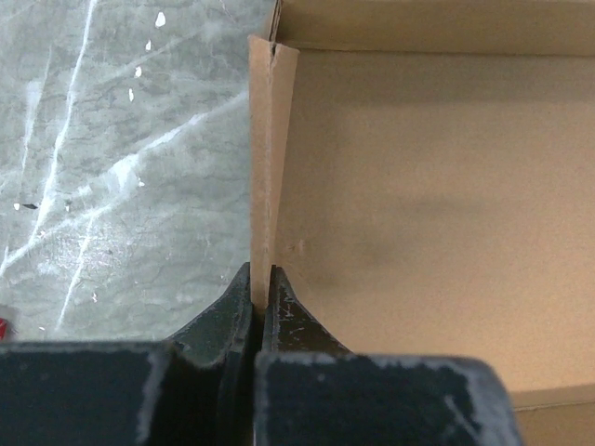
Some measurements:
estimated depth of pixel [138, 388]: 0.031 m
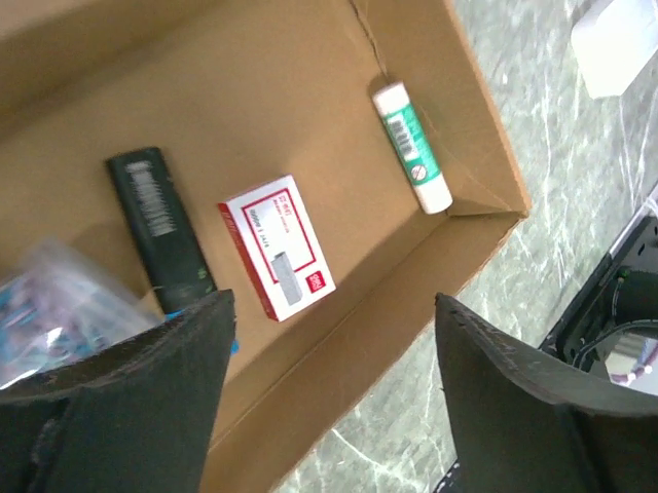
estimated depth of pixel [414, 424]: 0.313 m
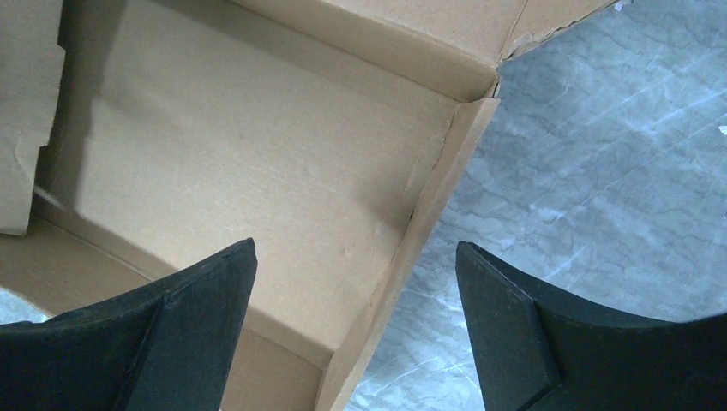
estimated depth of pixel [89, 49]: 0.221 m
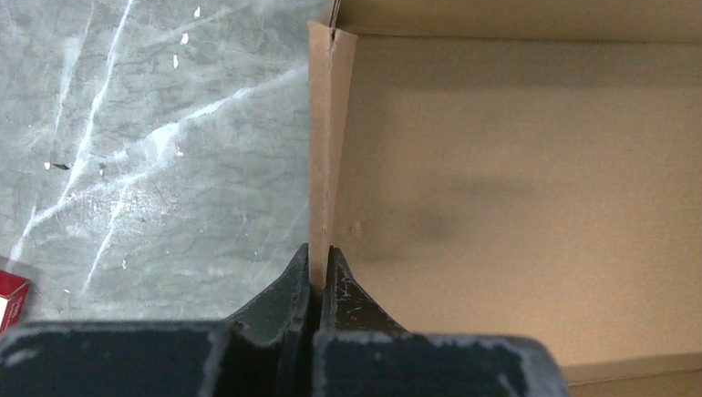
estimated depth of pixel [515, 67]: 0.160 m
